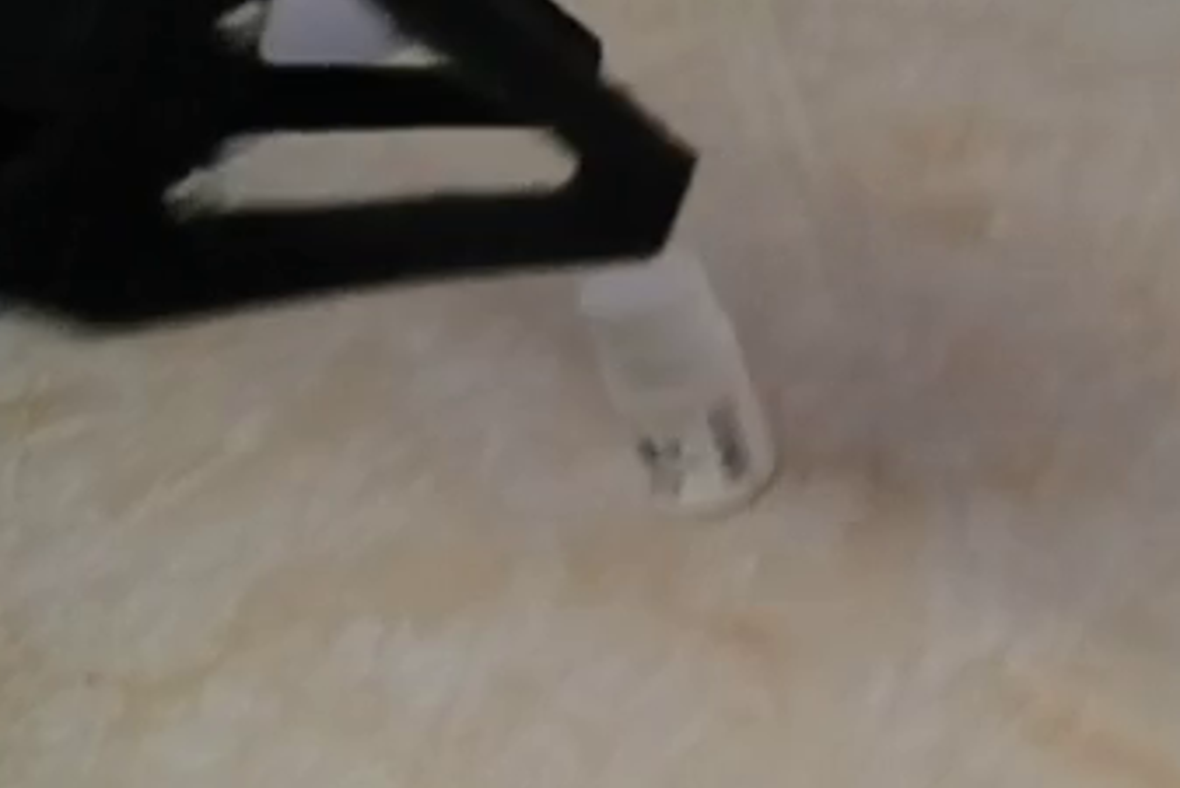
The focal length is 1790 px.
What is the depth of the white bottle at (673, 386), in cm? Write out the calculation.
Actual span ≈ 3.1 cm
Edges: (617, 408), (745, 360)
Apparent span = √((745 − 617)² + (408 − 360)²) = 137 px
Depth = focal length × actual span / apparent span = 1790 × 3.1 / 137 = 40.5 cm
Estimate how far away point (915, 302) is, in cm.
46.8
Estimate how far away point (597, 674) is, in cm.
39.4
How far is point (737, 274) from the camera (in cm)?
50.5
